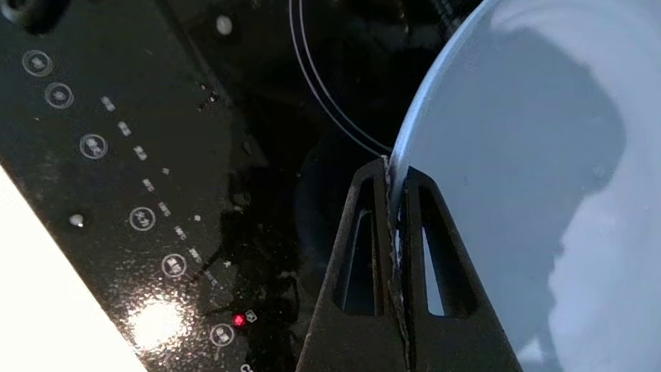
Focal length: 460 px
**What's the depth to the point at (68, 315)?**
243 mm

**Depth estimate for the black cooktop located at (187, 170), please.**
254 mm

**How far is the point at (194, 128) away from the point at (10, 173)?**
93 mm

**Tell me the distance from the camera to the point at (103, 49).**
247 mm

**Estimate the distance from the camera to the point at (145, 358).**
247 mm

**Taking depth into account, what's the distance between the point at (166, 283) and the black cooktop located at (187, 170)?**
62 mm

